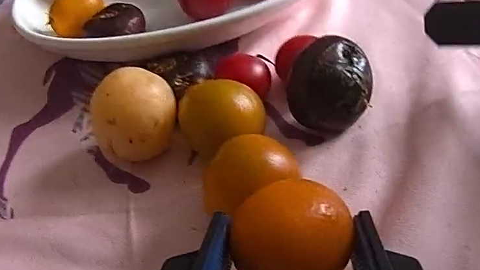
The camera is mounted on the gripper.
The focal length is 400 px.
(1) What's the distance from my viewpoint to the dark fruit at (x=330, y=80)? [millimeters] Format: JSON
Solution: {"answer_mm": 172}
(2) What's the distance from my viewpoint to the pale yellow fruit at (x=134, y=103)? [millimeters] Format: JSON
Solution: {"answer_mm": 163}
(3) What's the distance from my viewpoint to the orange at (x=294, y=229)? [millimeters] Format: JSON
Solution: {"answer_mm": 103}
